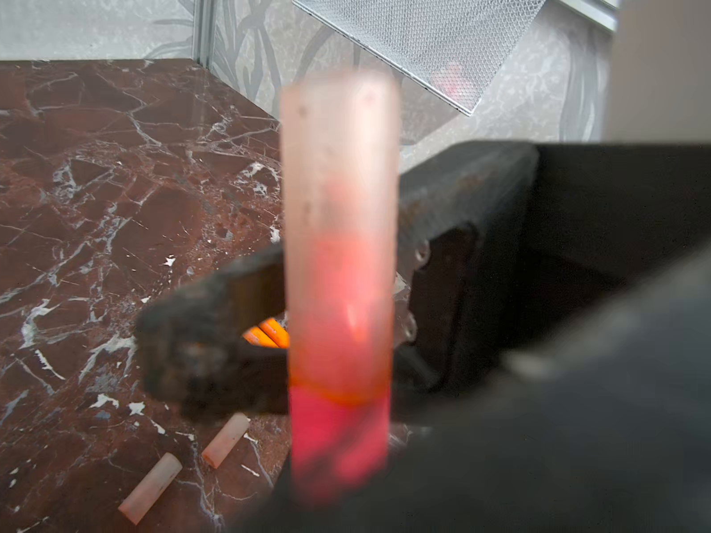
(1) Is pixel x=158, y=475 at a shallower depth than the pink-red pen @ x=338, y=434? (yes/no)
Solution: No.
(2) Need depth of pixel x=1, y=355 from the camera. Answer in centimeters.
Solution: The depth is 20.5 centimeters.
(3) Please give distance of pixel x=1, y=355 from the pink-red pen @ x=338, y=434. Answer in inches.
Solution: That's roughly 11.9 inches.
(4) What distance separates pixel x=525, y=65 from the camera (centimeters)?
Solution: I'd estimate 50.2 centimeters.
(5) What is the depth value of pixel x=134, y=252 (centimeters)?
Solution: 30.1 centimeters or so.
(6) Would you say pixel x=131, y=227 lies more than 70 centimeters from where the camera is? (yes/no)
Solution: No.
